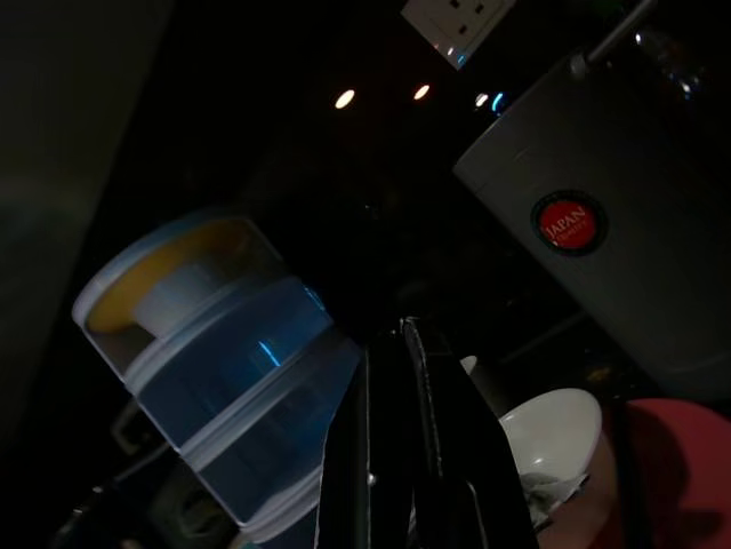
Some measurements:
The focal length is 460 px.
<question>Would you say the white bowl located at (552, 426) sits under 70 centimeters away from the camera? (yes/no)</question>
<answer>Yes</answer>
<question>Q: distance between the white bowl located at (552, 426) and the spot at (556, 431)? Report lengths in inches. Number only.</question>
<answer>0.3</answer>
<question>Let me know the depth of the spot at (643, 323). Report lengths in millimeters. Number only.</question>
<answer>309</answer>
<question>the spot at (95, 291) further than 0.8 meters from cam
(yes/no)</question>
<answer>No</answer>
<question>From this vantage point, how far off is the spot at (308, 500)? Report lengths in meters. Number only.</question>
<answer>0.454</answer>
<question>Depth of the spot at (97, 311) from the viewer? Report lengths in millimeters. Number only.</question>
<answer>550</answer>
